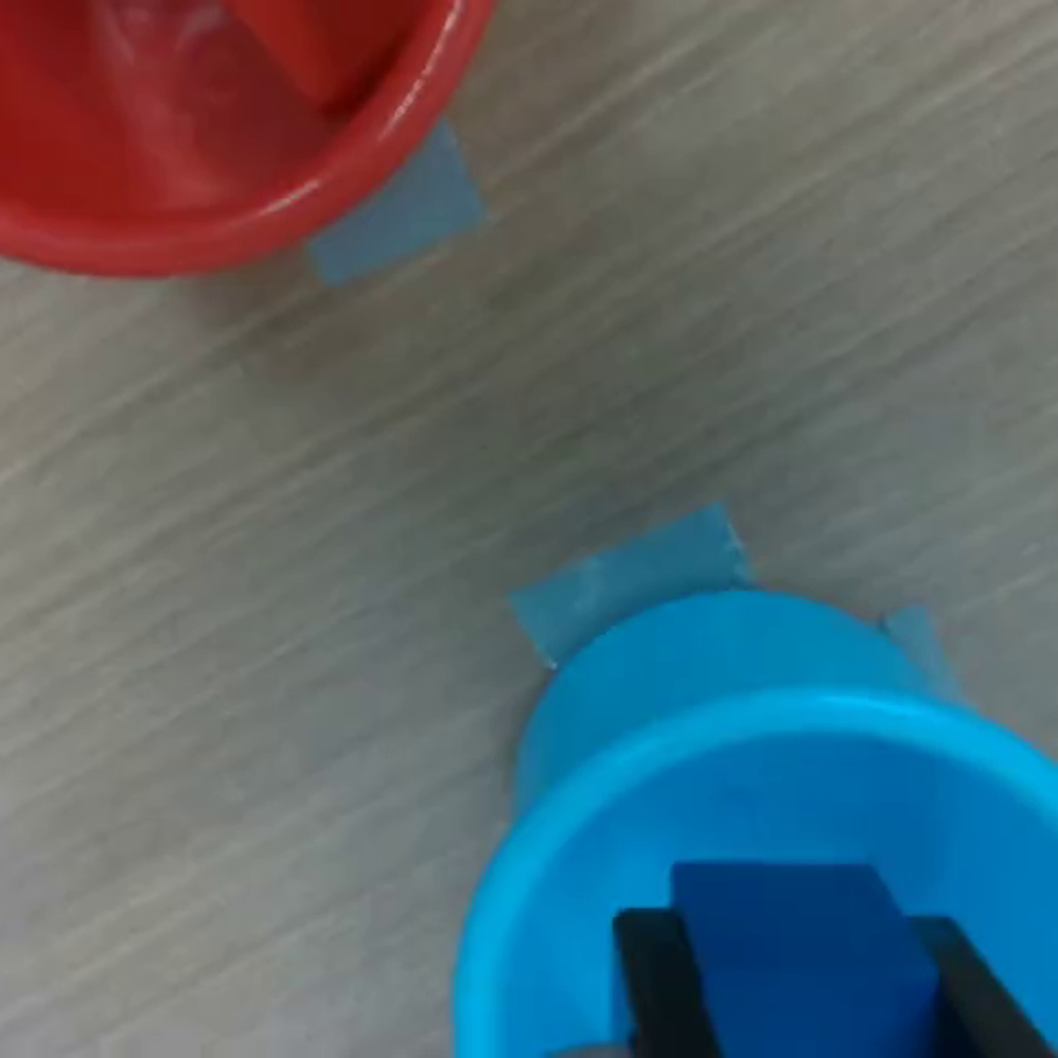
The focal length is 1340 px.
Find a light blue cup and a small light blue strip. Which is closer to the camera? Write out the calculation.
Light blue cup: at (732, 726), depth ≈ 18.0 cm
Small light blue strip: at (430, 203), depth ≈ 23.4 cm
Compare the depths: 18.0 < 23.4
Answer: light blue cup
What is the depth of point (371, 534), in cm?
25.1
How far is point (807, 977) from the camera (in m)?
0.140
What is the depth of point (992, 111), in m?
0.231
